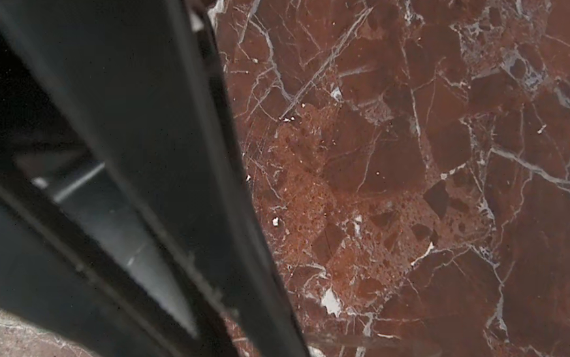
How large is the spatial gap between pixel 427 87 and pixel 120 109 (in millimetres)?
405

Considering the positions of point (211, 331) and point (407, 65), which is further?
point (407, 65)

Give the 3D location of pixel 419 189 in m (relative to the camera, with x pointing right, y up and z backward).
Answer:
(0.121, -0.010, -0.401)

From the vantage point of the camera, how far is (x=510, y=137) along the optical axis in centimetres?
42.3

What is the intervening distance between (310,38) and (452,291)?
0.25 meters

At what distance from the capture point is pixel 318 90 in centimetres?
40.4

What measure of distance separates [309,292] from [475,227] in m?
0.16

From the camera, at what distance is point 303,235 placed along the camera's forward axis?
0.38 metres

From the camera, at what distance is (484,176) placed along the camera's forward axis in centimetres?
41.2

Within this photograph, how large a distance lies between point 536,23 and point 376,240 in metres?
0.27

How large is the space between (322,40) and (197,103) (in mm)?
378

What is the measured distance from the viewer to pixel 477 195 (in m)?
0.41

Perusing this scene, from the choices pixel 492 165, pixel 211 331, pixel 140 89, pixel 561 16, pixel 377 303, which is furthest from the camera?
pixel 561 16

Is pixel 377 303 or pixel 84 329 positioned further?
pixel 377 303

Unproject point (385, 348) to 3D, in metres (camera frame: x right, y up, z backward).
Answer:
(0.083, -0.132, -0.371)

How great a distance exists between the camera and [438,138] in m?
0.41

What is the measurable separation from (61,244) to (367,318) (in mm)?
345

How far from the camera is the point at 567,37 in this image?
452 millimetres

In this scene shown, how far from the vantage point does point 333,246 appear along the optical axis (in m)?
0.38

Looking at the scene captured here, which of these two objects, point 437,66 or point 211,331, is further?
point 437,66

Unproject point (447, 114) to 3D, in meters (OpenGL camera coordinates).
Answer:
(0.153, 0.057, -0.418)

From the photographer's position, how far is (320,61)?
1.345 ft

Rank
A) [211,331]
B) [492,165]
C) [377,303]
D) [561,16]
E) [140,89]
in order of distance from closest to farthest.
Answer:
[140,89]
[211,331]
[377,303]
[492,165]
[561,16]
